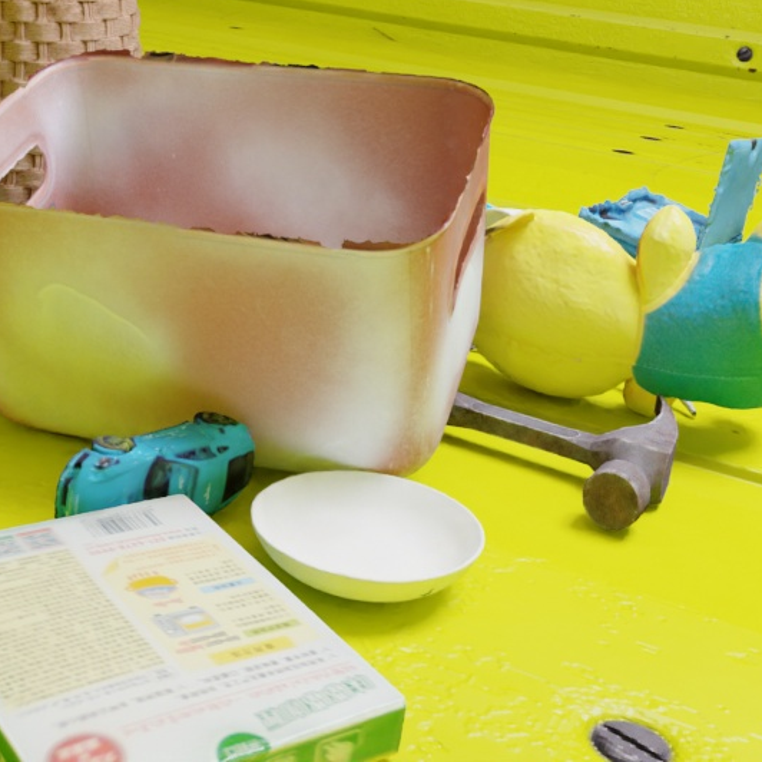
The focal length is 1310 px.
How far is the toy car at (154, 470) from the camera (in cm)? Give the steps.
Endpoints: (61, 472), (254, 467)
Actual span ~ 8.8 cm
Span in pixels = sqrt((254 - 61)**2 + (472 - 467)**2) = 193 px
Depth = focal length * actual span / span in pixels = 1310 * 8.8 / 193 = 59.7 cm
